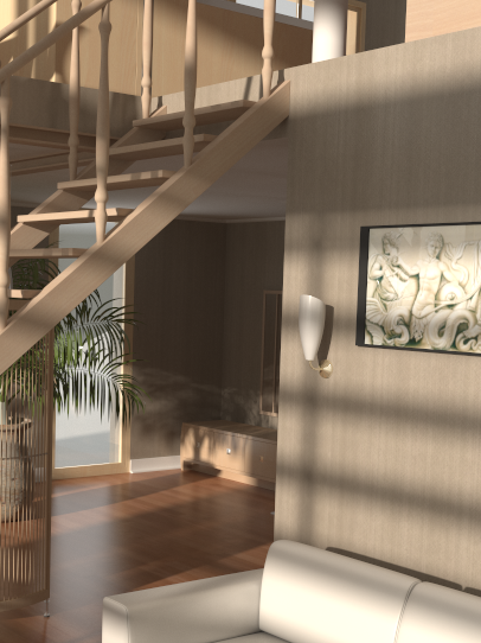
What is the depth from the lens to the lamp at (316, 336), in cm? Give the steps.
Opposite edges: (316, 297), (314, 369)
Physical size across the line of sight ≈ 30.5 cm
Size in the image = √((316 − 314)² + (369 − 297)²) = 72 px
Focal length ≈ 1050 px
Distance from the camera = focal length × physical size / size in the image = 1050 × 30.5 / 72 = 444.8 cm
